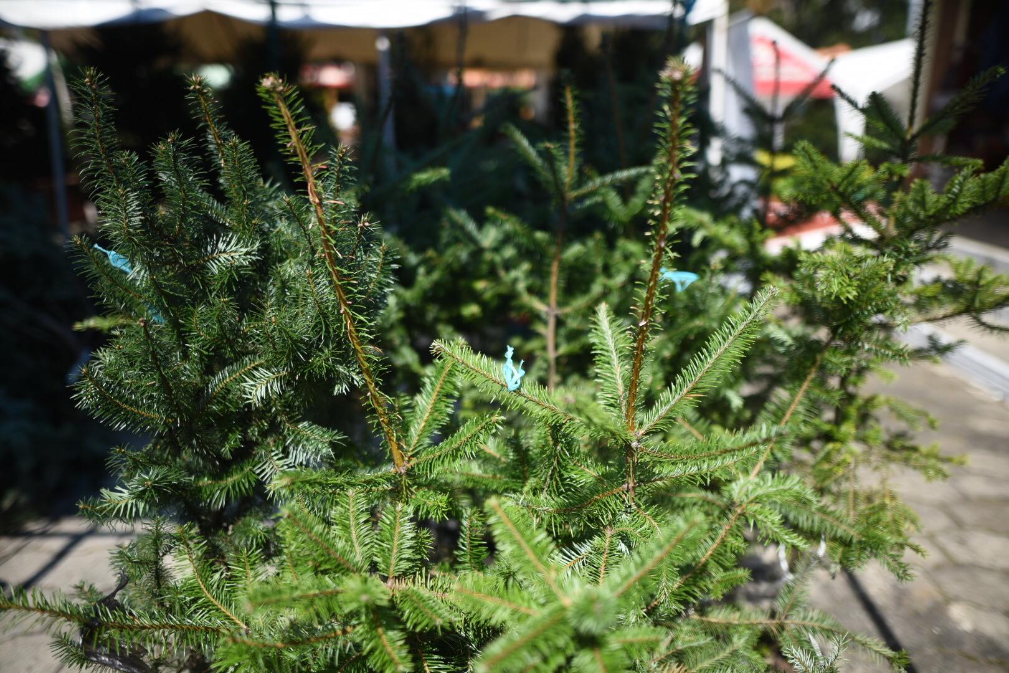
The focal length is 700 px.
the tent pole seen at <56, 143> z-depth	4.396 m
